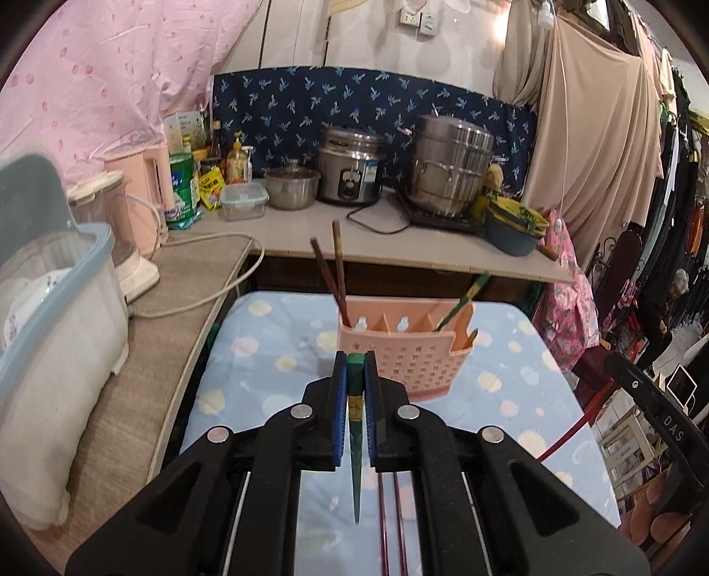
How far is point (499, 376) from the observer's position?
43.0cm

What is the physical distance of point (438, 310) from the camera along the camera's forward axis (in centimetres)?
36.7

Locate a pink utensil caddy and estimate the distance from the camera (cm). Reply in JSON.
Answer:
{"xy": [408, 354], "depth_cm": 32.0}

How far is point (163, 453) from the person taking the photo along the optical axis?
21.2 cm

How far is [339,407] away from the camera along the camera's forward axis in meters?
0.080

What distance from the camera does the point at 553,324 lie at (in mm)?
869

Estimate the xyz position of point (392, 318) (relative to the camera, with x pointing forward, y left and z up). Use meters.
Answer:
(0.366, -0.050, -0.042)

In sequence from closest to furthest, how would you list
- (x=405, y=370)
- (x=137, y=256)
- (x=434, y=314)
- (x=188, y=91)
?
1. (x=405, y=370)
2. (x=434, y=314)
3. (x=137, y=256)
4. (x=188, y=91)

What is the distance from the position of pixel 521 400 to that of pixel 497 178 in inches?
32.53

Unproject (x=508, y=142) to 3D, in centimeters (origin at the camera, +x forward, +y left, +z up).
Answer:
(94.6, -67.8, 64.1)

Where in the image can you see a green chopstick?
(355, 443)

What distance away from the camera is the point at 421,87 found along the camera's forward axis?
2.851 ft

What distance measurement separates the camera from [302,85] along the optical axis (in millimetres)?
855

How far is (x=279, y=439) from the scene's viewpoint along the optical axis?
0.061 m

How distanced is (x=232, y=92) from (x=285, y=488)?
127.5 centimetres

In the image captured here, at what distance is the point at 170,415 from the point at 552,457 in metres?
0.557

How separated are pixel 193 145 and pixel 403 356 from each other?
1063mm

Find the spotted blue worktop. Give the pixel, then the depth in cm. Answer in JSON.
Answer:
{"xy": [265, 354], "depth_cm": 42.5}

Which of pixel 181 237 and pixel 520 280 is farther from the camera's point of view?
pixel 520 280

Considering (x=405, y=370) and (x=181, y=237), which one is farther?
(x=181, y=237)
